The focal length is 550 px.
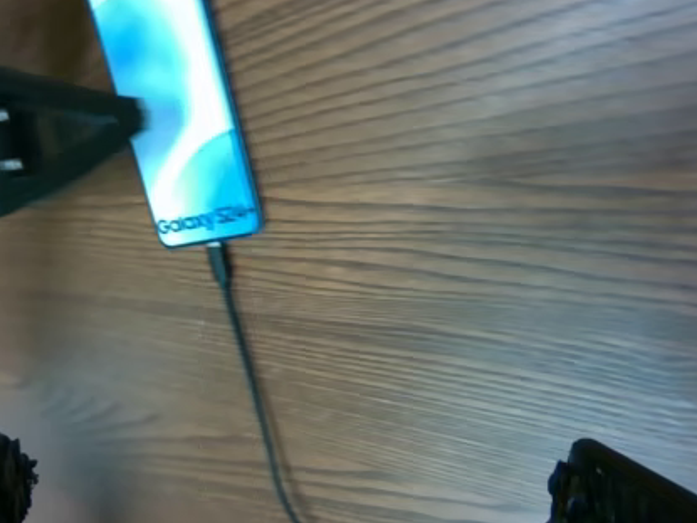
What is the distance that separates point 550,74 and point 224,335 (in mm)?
228

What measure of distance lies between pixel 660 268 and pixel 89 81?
31.9cm

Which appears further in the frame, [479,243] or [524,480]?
[524,480]

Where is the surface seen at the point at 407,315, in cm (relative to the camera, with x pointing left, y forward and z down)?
(-2.8, 27.2, 2.6)

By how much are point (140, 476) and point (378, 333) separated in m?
0.271

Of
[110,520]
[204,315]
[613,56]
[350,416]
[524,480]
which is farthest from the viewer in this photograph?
[110,520]

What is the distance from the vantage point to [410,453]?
29.6cm

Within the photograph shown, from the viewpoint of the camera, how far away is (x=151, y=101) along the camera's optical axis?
29.4cm

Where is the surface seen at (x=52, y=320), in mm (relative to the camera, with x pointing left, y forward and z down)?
(239, 420, 47)

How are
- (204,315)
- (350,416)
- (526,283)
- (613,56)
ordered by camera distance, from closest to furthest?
(613,56)
(526,283)
(350,416)
(204,315)

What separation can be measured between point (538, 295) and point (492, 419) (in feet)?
0.224

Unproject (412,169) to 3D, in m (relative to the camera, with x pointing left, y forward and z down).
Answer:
(-0.028, 0.248, -0.041)

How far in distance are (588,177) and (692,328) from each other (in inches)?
2.74

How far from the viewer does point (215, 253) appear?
310 millimetres

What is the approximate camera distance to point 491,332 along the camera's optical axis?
10.04 inches

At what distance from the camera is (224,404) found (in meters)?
0.354

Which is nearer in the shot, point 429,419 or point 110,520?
point 429,419

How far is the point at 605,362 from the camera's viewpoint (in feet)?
0.774

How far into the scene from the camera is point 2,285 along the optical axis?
1.444ft

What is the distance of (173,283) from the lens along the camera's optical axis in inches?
13.43

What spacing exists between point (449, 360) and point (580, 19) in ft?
0.505

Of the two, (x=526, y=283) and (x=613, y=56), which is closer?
(x=613, y=56)

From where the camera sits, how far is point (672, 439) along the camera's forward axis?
23.3cm
